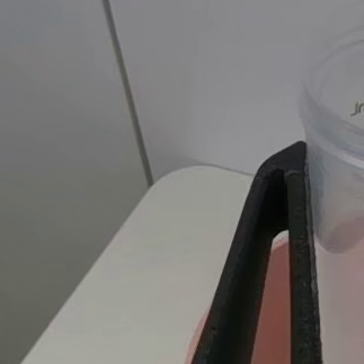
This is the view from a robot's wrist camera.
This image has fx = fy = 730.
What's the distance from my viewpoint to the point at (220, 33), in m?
It's about 0.349 m away.
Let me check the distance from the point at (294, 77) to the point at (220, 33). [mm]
~41 mm
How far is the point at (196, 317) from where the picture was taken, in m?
It's about 0.368 m away.
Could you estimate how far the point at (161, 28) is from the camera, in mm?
Maybe 363 mm.
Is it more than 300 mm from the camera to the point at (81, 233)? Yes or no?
Yes
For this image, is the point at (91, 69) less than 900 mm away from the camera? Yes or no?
Yes
